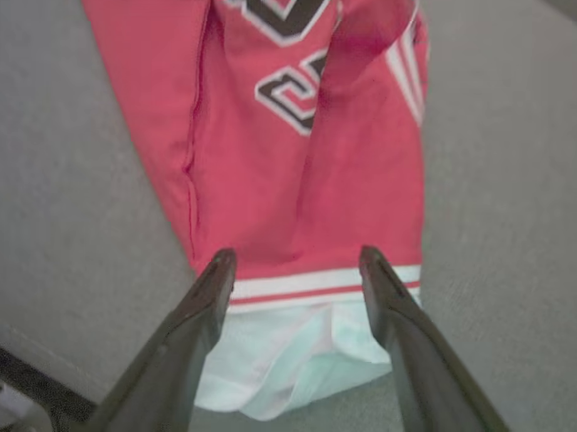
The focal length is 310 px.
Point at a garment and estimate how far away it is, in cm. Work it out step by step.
Pixel: (266, 188)
Edges: (162, 203), (421, 130)
Apparent size = sqrt((421 - 162)**2 + (203 - 130)**2) = 269 px
Actual size ~ 14.9 cm
Distance from the camera = focal length * actual size / apparent size = 310 * 14.9 / 269 = 17.2 cm
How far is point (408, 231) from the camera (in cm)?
15.9
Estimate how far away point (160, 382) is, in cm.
6.4
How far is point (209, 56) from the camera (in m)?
0.186
